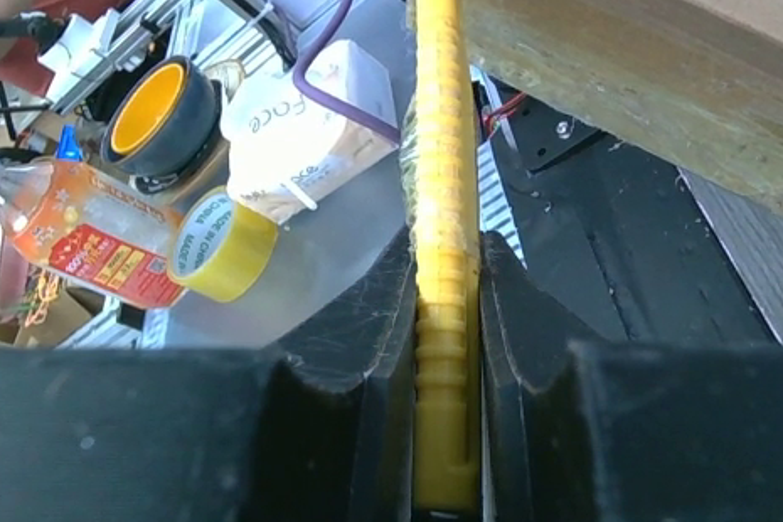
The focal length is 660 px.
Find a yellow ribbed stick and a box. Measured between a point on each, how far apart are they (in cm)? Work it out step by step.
Yellow ribbed stick: at (447, 186), depth ≈ 11.0 cm
Box: at (772, 12), depth ≈ 14.7 cm
Gap in the image plane ≈ 8.1 cm
Depth gap = 14.7 - 11.0 = 3.7 cm
Total distance = √(gap in the image plane² + depth gap²) = √(8.1² + 3.7²) = 8.9 cm
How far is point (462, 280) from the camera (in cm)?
10.3
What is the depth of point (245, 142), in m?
0.53
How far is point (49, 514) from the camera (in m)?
0.03
